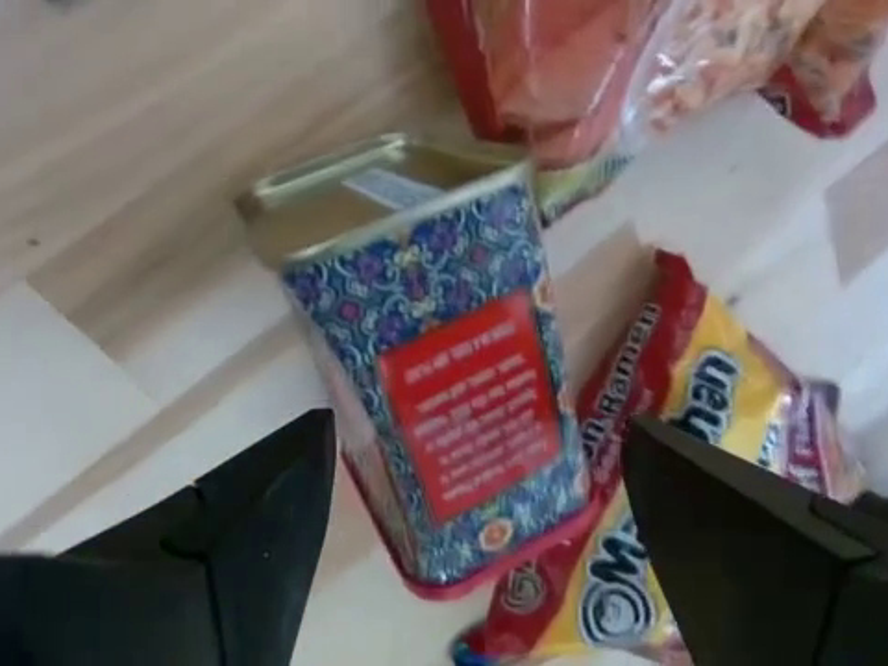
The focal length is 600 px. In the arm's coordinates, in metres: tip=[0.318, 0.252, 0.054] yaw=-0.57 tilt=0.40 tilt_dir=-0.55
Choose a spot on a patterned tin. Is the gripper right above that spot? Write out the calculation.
Patterned tin: pixel (435, 361)
Where the gripper would land: (484, 437)
Gap right in the image ≈ -0.010 m
Gap up in the image ≈ 0.017 m
Image right, in the arm's axes = (cos(yaw), sin(yaw)) = (cos(-0.57), sin(-0.57)) = (0.842, -0.540)
Image up, in the arm's axes = (-sin(yaw), cos(yaw)) = (0.540, 0.842)
Move = gap right * image right + gap up * image up = -0.010 * (0.842, -0.540) + 0.017 * (0.540, 0.842) = (0.001, 0.020) m
New position = tip + move = (0.318, 0.252) + (0.001, 0.020) = (0.319, 0.272) m
Length of the move = sqrt(0.001^2 + 0.020^2) = 0.02002 m
Lined up (within 0.02 m)? 0.02002 >= 0.02, so no
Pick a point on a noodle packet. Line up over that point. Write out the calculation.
Noodle packet: pixel (618, 578)
Where the gripper would land: (484, 437)
Gap right in the image ≈ 0.061 m
Gap up in the image ≈ -0.074 m
Image right, in the arm's axes = (cos(yaw), sin(yaw)) = (cos(-0.57), sin(-0.57)) = (0.842, -0.540)
Image up, in the arm's axes = (-sin(yaw), cos(yaw)) = (0.540, 0.842)
Move = gap right * image right + gap up * image up = 0.061 * (0.842, -0.540) + (-0.074) * (0.540, 0.842) = (0.011, -0.095) m
New position = tip + move = (0.318, 0.252) + (0.011, -0.095) = (0.329, 0.157) m
Length of the move = sqrt(0.011^2 + (-0.095)^2) = 0.096 m
Already lined up (within 0.02 m)? 0.096 >= 0.02, so no
